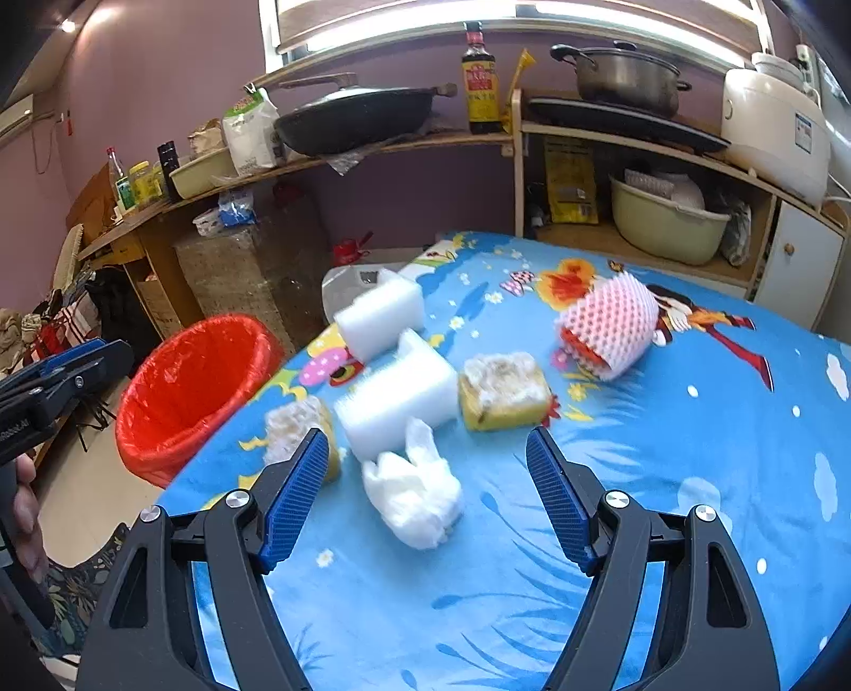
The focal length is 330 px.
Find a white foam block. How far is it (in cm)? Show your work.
Location: (391, 308)
Endpoints: (342, 336), (420, 287)
Size in pixels = sqrt((420 - 342)^2 + (336 - 287)^2) = 92 px
True size ≈ 8.7 cm
Depth = focal length * true size / size in pixels = 330 * 8.7 / 92 = 31.2 cm
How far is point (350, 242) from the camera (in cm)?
81.5
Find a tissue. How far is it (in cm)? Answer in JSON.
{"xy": [418, 497], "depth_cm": 16.3}
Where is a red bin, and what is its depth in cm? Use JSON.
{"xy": [199, 377], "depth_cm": 44.4}
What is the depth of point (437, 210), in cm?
82.1
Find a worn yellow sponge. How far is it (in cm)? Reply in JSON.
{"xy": [503, 392], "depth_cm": 22.8}
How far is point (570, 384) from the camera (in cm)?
26.2
